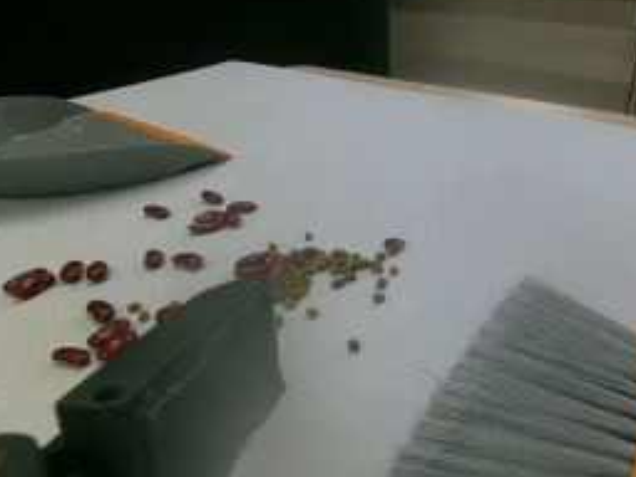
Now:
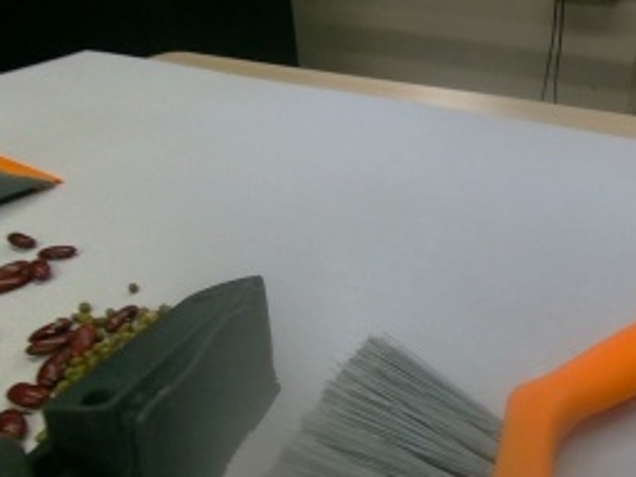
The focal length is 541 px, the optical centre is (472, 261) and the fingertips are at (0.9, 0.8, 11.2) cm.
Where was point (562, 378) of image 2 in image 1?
out of view
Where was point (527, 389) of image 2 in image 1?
out of view
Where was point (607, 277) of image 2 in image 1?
out of view
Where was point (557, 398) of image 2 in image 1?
out of view
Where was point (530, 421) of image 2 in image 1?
out of view
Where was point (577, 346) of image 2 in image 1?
out of view
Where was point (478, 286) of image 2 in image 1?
[606, 252]
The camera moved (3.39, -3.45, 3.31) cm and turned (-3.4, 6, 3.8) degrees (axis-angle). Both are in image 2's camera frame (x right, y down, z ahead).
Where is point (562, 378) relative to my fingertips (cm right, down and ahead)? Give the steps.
Match in image 1: out of view, so can't triangulate
Depth ≈ 17.7 cm
Right of the camera = (x - centre x) × depth / focal length = (562 - 472) × 17.7 / 541 = 2.9 cm
Down from the camera = (y - centre y) × depth / focal length = (378 - 261) × 17.7 / 541 = 3.8 cm
From the fingertips = (right, down, depth) - fingertips = (2.9, 3.8, 17.7) - (0.9, 0.8, 11.2) = (2.0, 3.0, 6.5) cm
Between the fingers? no
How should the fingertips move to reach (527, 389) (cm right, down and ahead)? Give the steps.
Match in image 1: out of view, so can't triangulate
Depth ≈ 17.3 cm
Right of the camera = (x - centre x) × depth / focal length = (527 - 472) × 17.3 / 541 = 1.8 cm
Down from the camera = (y - centre y) × depth / focal length = (389 - 261) × 17.3 / 541 = 4.1 cm
From the fingertips = (right, down, depth) - fingertips = (1.8, 4.1, 17.3) - (0.9, 0.8, 11.2) = (0.9, 3.3, 6.1) cm
Between the fingers? no
